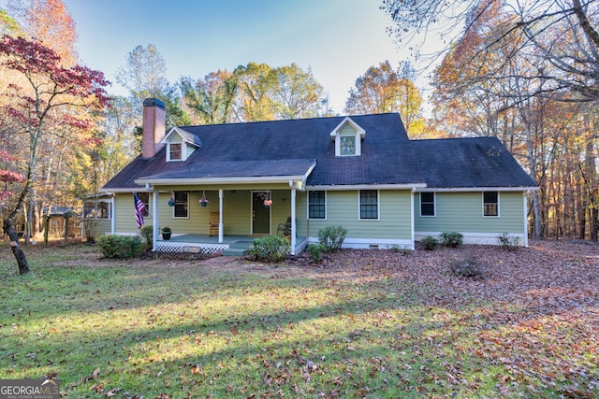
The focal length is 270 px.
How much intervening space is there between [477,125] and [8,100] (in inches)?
1107

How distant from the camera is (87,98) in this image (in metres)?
8.40

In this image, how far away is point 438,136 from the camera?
2405cm

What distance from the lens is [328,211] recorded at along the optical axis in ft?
39.6

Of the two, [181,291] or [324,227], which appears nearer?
[181,291]

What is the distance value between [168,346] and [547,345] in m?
5.28

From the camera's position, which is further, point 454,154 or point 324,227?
point 454,154

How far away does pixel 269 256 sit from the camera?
9414 millimetres

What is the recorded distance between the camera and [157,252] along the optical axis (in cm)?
1106

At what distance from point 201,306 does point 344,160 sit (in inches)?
380

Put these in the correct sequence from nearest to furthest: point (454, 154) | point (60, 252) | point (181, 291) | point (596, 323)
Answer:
point (596, 323)
point (181, 291)
point (60, 252)
point (454, 154)

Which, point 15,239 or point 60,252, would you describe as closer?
point 15,239

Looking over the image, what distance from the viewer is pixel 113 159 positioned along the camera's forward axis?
22531 millimetres

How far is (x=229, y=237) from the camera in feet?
40.9

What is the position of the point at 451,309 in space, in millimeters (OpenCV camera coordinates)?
(2864, 2080, 5148)

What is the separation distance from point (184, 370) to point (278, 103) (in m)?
25.1

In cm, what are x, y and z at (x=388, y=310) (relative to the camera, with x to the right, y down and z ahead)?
(166, 206, 507)

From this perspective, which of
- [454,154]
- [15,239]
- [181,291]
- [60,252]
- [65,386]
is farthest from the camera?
[454,154]

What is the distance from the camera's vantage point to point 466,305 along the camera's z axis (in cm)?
539

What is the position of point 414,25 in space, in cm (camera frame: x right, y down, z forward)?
(192, -292, 458)

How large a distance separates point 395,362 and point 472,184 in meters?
11.4

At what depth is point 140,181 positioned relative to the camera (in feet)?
35.8

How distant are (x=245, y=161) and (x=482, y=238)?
461 inches
